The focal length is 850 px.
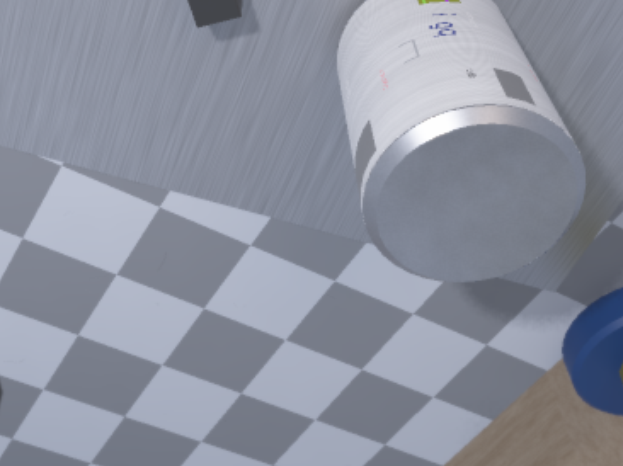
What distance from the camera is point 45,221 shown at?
0.414m

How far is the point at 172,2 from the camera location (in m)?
0.343

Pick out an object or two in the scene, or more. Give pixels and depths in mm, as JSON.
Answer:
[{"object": "can", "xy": [453, 135], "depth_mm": 261}]

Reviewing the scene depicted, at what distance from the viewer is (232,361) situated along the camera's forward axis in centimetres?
48.6

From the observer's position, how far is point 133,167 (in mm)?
395

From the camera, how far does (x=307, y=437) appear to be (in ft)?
1.752
